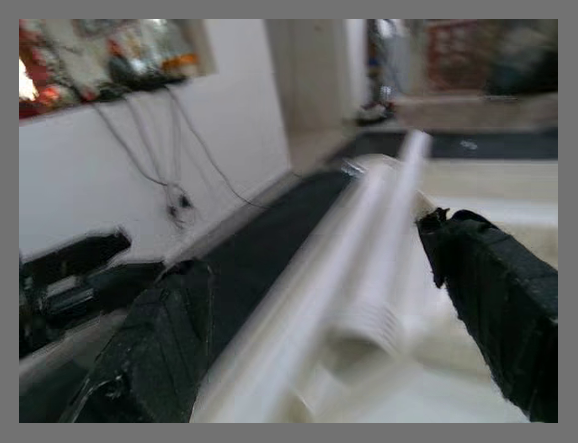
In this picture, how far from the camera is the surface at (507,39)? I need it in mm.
867 mm from the camera.
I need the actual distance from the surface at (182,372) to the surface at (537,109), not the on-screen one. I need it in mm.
Close to 1086 mm.
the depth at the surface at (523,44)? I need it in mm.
That's 857 mm.
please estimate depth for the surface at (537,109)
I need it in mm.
The surface at (537,109) sits about 877 mm away.
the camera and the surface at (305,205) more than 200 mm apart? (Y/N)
Y
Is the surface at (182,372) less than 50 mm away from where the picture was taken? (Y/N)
N
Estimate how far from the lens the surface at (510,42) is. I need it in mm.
The surface at (510,42) sits about 866 mm away.
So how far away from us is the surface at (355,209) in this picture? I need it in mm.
The depth is 345 mm.
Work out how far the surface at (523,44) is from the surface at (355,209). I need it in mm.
About 845 mm.
